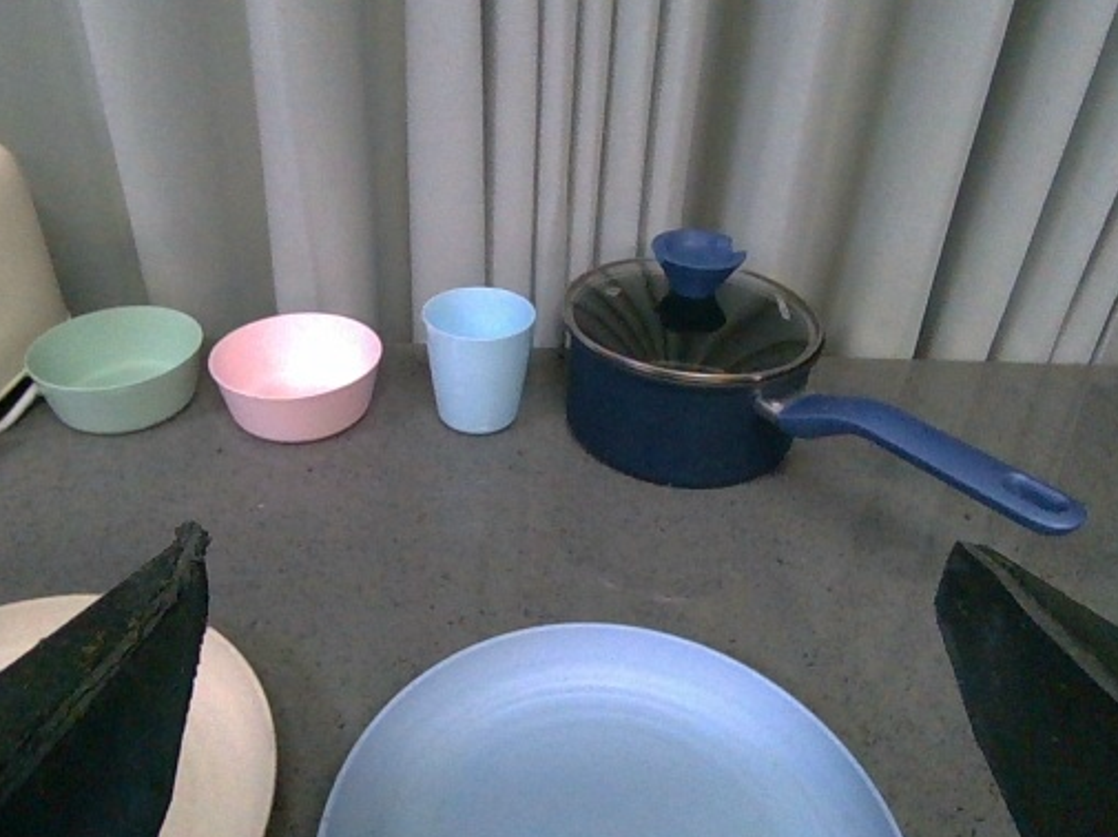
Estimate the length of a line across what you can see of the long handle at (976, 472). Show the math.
Physical size: about 16.5 cm
Edges: (784, 398), (1085, 515)
Apparent size = sqrt((1085 - 784)^2 + (515 - 398)^2) = 323 px
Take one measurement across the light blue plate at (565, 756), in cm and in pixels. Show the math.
Physical size: about 20.8 cm
Edges: (348, 757), (853, 757)
Apparent size = 853 - 348 = 505 px
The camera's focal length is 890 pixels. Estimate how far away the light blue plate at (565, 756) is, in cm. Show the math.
Depth = focal length * physical size / apparent size = 890 * 20.8 / 505 = 36.7 cm
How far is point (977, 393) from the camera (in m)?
0.665
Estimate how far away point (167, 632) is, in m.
0.087
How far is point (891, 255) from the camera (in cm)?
68.2
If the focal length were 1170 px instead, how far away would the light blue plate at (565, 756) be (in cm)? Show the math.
Depth = focal length * physical size / apparent size = 1170 * 20.8 / 505 = 48.2 cm
